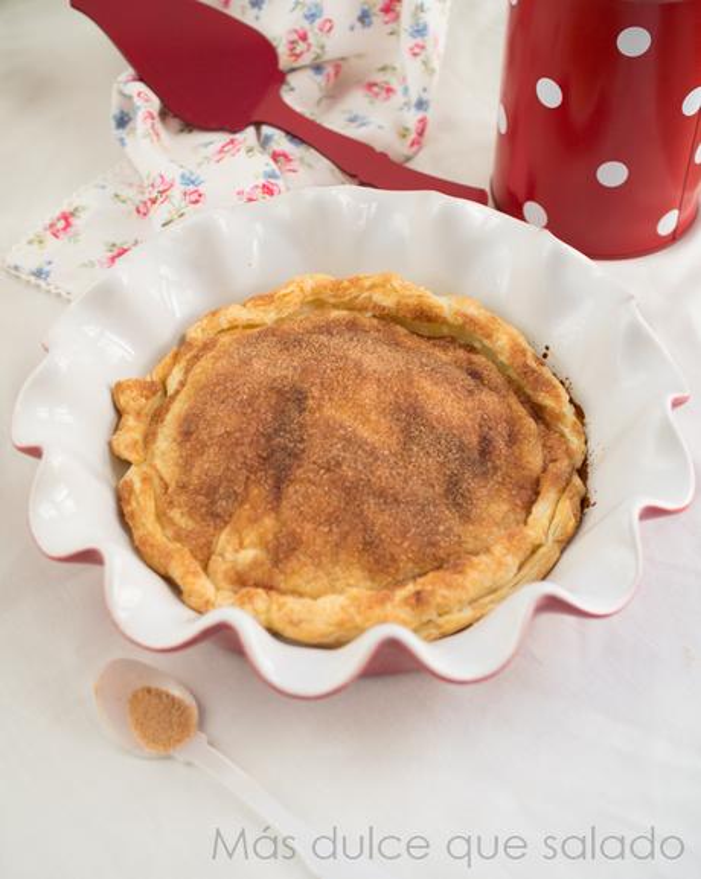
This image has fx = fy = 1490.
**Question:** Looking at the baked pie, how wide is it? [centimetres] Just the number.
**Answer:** 19.1

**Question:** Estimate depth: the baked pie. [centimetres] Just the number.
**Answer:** 59.9

